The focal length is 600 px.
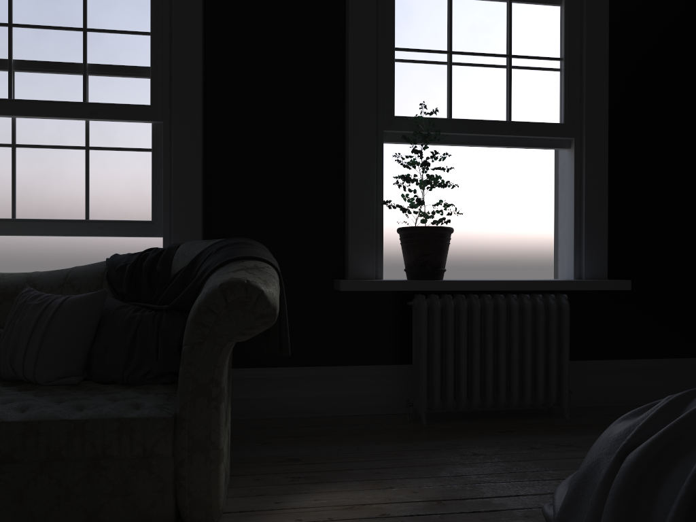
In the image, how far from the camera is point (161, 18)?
376cm

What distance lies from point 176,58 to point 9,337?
6.39ft

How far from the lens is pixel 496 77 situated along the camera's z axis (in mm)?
4142

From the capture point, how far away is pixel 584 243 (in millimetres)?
4195

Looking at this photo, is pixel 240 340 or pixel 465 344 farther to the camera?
pixel 465 344

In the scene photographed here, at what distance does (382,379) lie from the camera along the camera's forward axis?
4090 millimetres

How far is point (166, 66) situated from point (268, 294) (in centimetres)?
216

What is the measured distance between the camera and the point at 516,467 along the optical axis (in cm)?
299

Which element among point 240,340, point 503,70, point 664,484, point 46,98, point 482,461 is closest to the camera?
point 664,484

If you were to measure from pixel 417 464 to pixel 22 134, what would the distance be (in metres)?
3.06

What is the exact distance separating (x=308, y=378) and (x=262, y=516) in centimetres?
165

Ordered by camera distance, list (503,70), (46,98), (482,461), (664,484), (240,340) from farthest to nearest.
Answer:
(503,70), (46,98), (482,461), (240,340), (664,484)

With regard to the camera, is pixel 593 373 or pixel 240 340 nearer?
pixel 240 340

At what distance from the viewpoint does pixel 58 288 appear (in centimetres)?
316

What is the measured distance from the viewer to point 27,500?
85.8 inches

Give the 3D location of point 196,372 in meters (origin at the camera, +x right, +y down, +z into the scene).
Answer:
(-0.58, 0.38, 2.28)

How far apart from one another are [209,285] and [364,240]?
5.56 feet

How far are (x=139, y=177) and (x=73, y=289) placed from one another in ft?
3.20

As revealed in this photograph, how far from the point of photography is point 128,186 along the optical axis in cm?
382

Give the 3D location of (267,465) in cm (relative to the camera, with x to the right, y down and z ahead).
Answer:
(-40, 96, 300)

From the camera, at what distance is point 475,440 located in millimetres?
3460

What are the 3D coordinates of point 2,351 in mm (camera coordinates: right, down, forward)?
(-1610, 363, 2807)

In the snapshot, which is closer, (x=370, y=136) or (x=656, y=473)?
(x=656, y=473)
